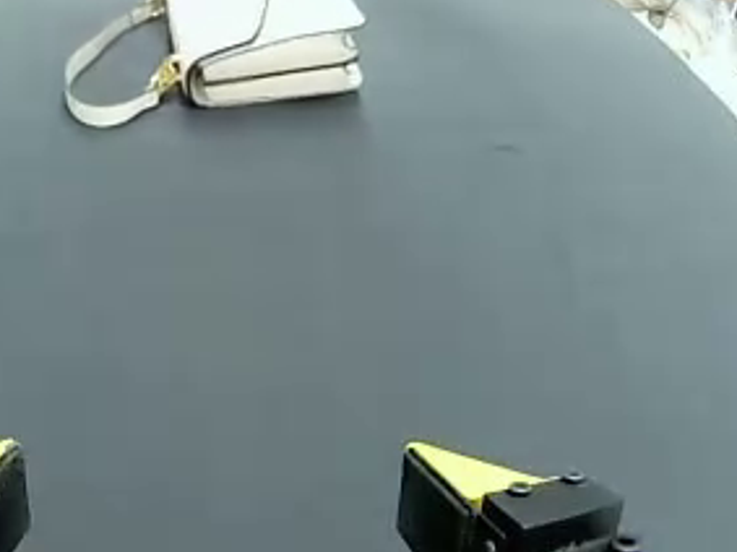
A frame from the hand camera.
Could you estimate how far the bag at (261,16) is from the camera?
0.382 m.

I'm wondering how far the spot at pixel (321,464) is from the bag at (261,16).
0.321 m.

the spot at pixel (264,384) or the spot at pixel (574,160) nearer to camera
The spot at pixel (264,384).

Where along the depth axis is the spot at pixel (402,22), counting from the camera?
0.558 m.

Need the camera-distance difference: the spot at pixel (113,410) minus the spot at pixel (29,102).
-0.130 m.

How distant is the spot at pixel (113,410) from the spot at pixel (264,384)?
0.073 m.

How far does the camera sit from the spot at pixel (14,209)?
0.290 m.

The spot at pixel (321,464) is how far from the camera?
0.240 m.

